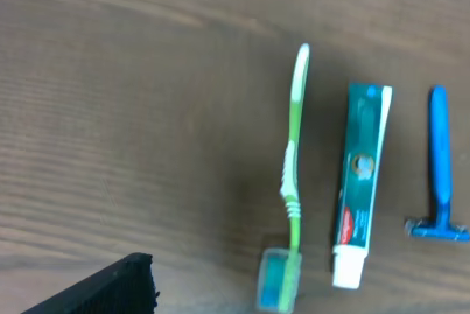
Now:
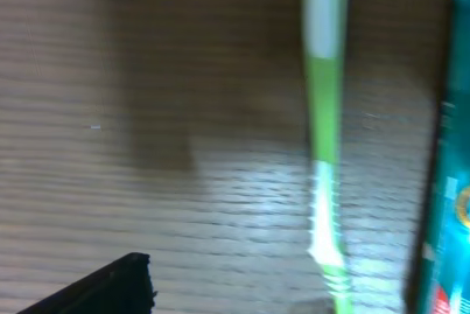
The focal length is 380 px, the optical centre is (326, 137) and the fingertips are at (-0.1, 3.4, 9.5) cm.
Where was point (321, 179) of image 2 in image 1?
[290, 147]
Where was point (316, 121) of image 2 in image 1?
[290, 123]
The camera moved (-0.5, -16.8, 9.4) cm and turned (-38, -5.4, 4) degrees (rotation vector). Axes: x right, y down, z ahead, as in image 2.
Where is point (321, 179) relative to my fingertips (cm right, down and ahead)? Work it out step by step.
In image 1: (290, 147)
Lens distortion: small
Without the rotation = (290, 147) rotated by (38, 5.4, -4) degrees = (314, -141)
Disparity in y = -141 - 179 = -320 px
Pixels from centre = -141 - 137 = -278 px
Depth = (focal length * move down - pixels from centre * move ahead) / disparity = (380 * (-16.8) - (-278) * 9.4) / (-320) = (-6384 - (-2613.2)) / (-320) = -3770.8 / (-320) = 11.8 cm
Right of the camera = (x - centre x) * depth / focal length = (321 - 326) * 11.8 / 380 = -0.2 cm
Down from the camera = (y - centre y) * depth / focal length = (179 - 137) * 11.8 / 380 = 1.3 cm
Offset = (right, down, depth) - fingertips = (-0.2, 1.3, 11.8) - (-0.1, 3.4, 9.5) = (-0.1, -2.1, 2.3) cm
Between the fingers? no
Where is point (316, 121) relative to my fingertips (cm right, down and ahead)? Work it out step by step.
In image 1: (290, 123)
Lens distortion: small
Without the rotation = (290, 123) rotated by (38, 5.4, -4) degrees = (310, -180)
Disparity in y = -180 - 121 = -301 px
Pixels from centre = -180 - 137 = -317 px
Depth = (focal length * move down - pixels from centre * move ahead) / disparity = (380 * (-16.8) - (-317) * 9.4) / (-301) = (-6384 - (-2979.8)) / (-301) = -3404.2 / (-301) = 11.3 cm
Right of the camera = (x - centre x) * depth / focal length = (316 - 326) * 11.3 / 380 = -0.3 cm
Down from the camera = (y - centre y) * depth / focal length = (121 - 137) * 11.3 / 380 = -0.5 cm
Offset = (right, down, depth) - fingertips = (-0.3, -0.5, 11.3) - (-0.1, 3.4, 9.5) = (-0.2, -3.9, 1.8) cm
Between the fingers? no
